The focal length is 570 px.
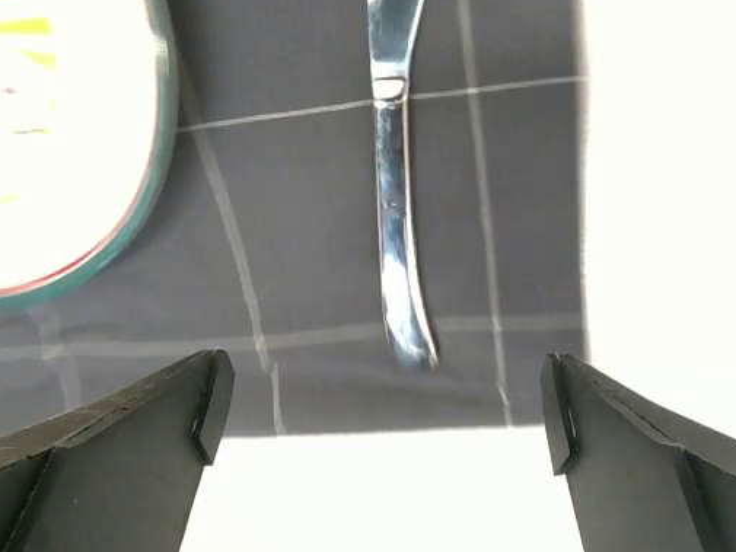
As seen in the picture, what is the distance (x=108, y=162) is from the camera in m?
0.21

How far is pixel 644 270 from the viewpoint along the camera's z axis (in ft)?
0.68

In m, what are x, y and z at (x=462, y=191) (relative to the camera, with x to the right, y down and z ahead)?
(0.034, -0.030, 0.204)

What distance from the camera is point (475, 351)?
0.23 metres

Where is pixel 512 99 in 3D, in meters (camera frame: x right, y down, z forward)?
(0.048, -0.058, 0.187)

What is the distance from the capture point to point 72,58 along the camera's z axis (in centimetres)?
20.4

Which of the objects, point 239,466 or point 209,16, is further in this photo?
point 239,466

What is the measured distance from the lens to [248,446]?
280 mm

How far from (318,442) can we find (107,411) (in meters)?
0.18

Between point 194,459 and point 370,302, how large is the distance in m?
0.11

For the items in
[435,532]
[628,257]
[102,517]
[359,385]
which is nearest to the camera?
[102,517]

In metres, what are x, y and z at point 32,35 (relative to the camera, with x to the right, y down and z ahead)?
(-0.114, -0.082, 0.204)

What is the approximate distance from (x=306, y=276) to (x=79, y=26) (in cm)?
11.4

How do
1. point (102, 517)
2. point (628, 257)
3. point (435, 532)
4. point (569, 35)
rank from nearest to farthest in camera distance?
point (102, 517) < point (569, 35) < point (628, 257) < point (435, 532)

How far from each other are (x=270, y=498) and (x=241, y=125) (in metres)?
0.19

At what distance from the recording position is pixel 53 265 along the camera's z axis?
0.23m

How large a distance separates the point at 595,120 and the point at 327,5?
0.10 m

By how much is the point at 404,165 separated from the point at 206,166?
0.07 meters

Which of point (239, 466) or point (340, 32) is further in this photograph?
point (239, 466)

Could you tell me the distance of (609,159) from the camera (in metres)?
0.19

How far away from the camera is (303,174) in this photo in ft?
0.70

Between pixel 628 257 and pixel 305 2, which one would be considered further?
pixel 628 257

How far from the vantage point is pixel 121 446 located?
4.01 inches
